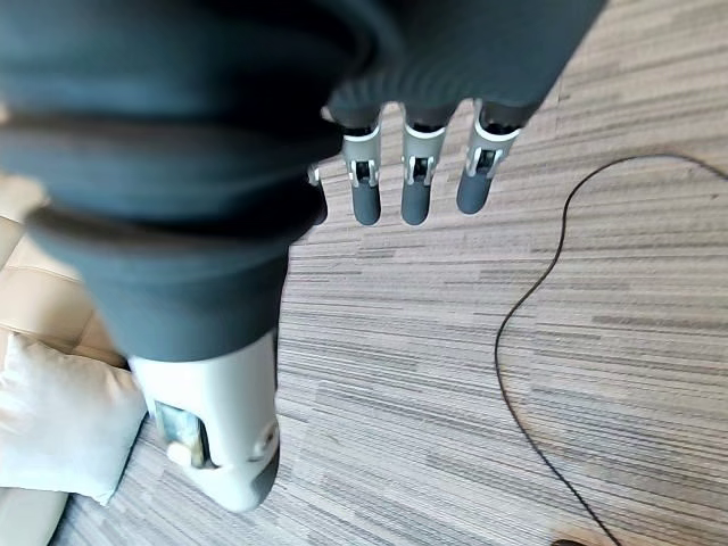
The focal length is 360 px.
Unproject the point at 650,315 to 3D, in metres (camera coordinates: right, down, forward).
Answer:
(0.450, 0.039, 0.534)

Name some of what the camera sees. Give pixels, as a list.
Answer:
- white cushion [63,415]

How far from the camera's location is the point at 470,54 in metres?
0.066

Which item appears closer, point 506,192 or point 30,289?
point 506,192

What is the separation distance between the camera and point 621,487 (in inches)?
18.87

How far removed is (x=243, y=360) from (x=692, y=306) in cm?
67.7

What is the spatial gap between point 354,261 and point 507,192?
1.214 feet

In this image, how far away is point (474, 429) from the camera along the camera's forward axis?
607mm

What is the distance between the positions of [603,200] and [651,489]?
0.451m

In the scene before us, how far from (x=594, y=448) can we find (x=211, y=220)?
63.7 centimetres

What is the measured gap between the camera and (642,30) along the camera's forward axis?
2.312ft

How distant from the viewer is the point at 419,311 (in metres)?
0.746

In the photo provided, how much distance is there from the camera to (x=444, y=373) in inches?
26.39

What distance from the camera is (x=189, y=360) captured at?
6.5cm

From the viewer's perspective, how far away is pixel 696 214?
54.8 cm

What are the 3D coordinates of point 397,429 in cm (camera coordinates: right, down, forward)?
(9.5, 26.5, 67.9)

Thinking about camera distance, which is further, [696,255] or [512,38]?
[696,255]

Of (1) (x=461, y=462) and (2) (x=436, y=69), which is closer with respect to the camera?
(2) (x=436, y=69)
